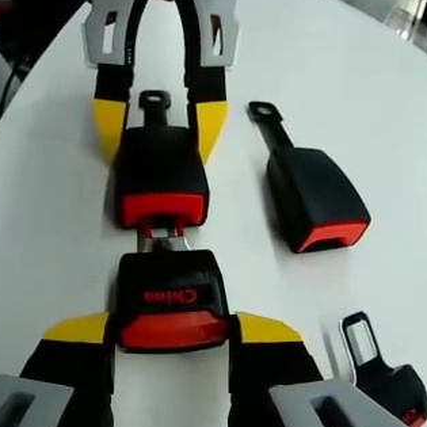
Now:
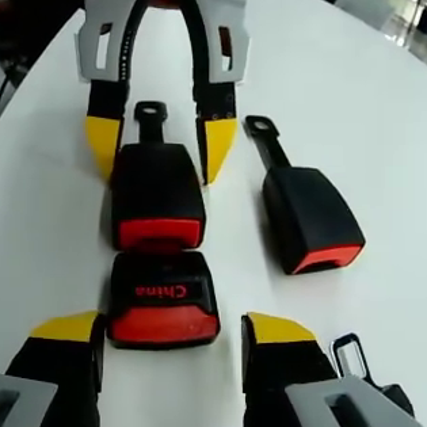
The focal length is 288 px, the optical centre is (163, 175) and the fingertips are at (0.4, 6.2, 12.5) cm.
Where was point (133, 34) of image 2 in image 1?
[137, 22]
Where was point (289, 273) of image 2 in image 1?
[295, 251]
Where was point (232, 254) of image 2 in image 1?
[237, 232]
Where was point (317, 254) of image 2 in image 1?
[323, 231]
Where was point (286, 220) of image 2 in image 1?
[291, 199]
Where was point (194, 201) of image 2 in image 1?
[197, 178]
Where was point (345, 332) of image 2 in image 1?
[354, 310]
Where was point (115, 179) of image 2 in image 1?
[120, 160]
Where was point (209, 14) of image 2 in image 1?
[202, 3]
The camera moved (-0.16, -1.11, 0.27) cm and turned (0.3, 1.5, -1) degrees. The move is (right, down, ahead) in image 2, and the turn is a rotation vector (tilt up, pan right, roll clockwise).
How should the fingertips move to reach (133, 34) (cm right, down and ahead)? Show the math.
Match in image 1: (137, 22)
Lens distortion: too large to triangulate
Estimated depth ≈ 15.6 cm
Right of the camera ≈ -1.8 cm
Down from the camera ≈ -8.4 cm
Offset = (right, down, depth) - fingertips = (-1.8, -8.4, 15.6) - (0.4, 6.2, 12.5) = (-2.2, -14.6, 3.1) cm
Would closing now pinch that exact spot? no
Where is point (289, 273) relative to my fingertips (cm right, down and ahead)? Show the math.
Match in image 1: (295, 251)
Lens distortion: too large to triangulate
Estimated depth ≈ 15.2 cm
Right of the camera ≈ 7.5 cm
Down from the camera ≈ 5.8 cm
Offset = (right, down, depth) - fingertips = (7.5, 5.8, 15.2) - (0.4, 6.2, 12.5) = (7.1, -0.4, 2.7) cm
Would closing now pinch that exact spot? no
